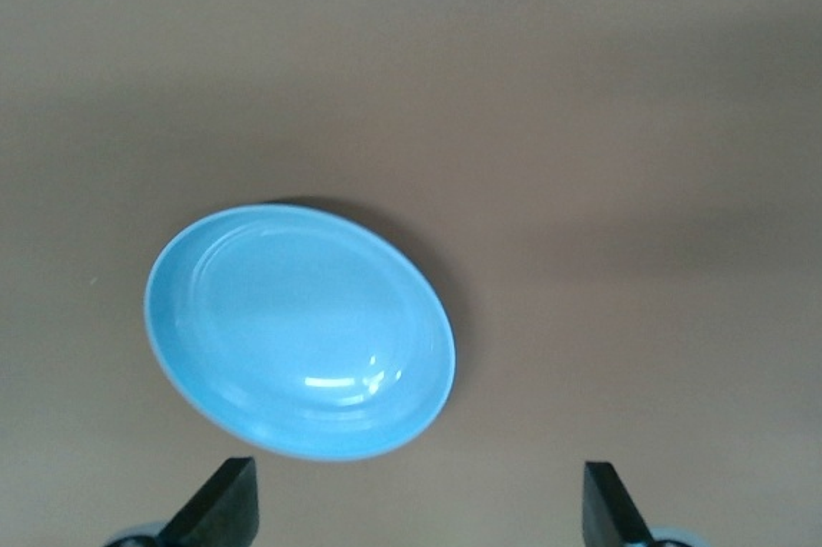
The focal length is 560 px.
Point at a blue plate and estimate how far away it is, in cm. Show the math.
Position in the image: (294, 327)
Edges: (157, 260), (443, 403)
Apparent size = √((443 - 157)² + (403 - 260)²) = 320 px
True size ≈ 20.1 cm
Distance from the camera = focal length × true size / apparent size = 560 × 20.1 / 320 = 35.2 cm
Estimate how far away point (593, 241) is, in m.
0.329
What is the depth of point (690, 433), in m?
0.397
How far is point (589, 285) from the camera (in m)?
0.344
